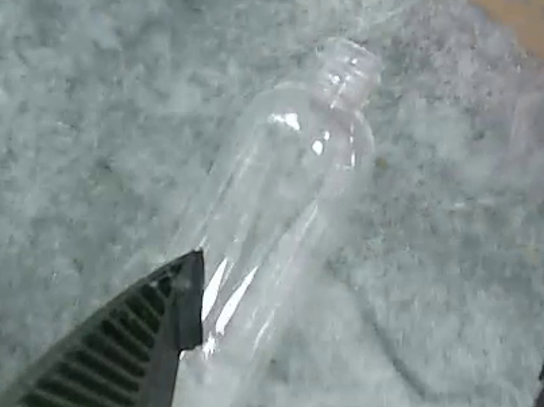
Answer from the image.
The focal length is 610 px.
From the camera, how far is point (x=258, y=244) in centimetres?
Answer: Measured from the camera, point (x=258, y=244) is 20.0 cm away.
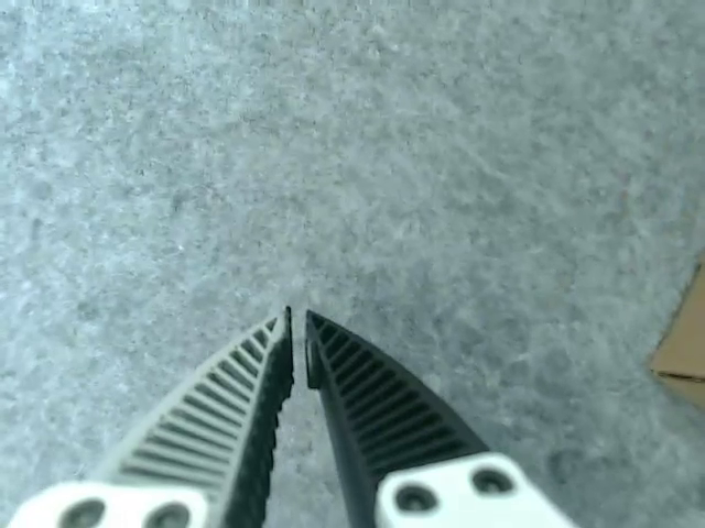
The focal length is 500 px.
From the camera, how far is the box at (x=685, y=342) in centimetres?
Answer: Measured from the camera, the box at (x=685, y=342) is 19.2 cm away.
